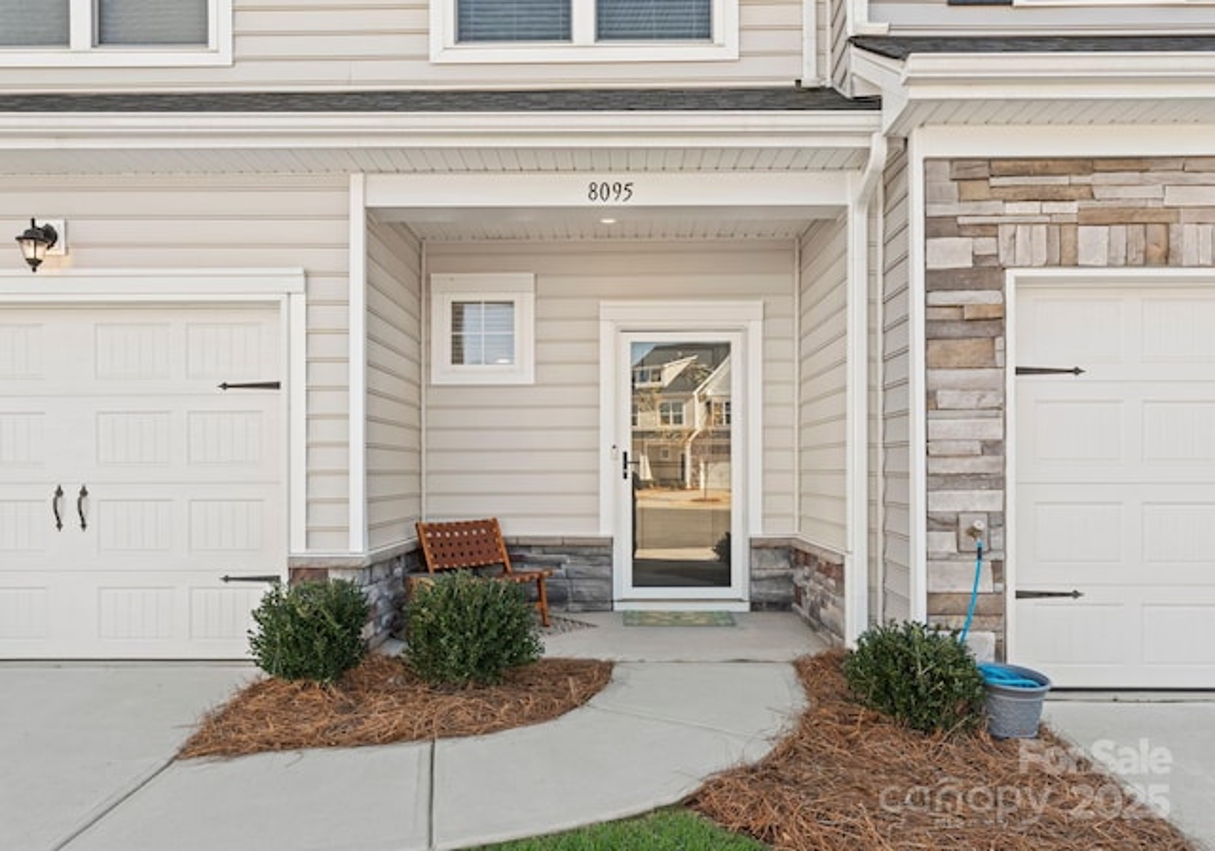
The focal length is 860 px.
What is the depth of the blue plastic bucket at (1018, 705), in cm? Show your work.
Opposite edges: (1013, 664), (1013, 738)
Real size ≈ 30.3 cm
Size in pixels = 738 - 664 = 74 px
Distance from the camera = focal length · real size / size in pixels = 860 · 30.3 / 74 = 352.1 cm
